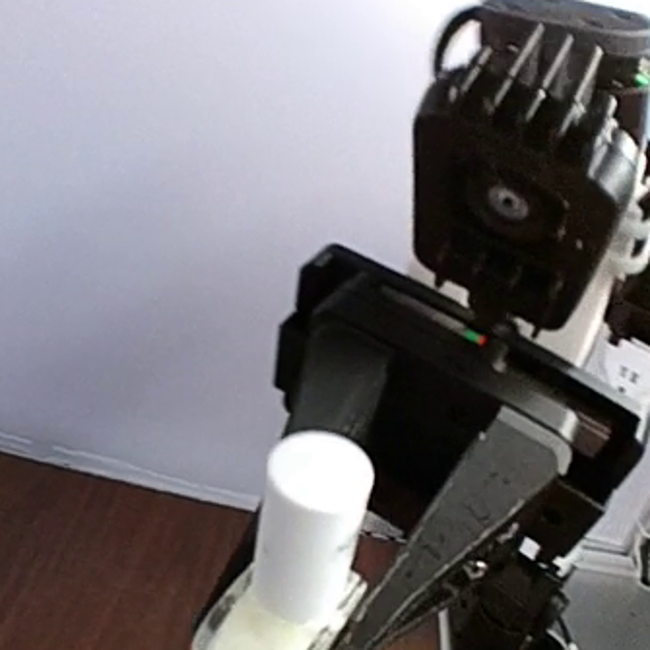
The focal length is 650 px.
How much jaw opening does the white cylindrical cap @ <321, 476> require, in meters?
0.015 m

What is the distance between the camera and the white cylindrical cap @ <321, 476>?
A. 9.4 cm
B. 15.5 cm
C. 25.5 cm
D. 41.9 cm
A

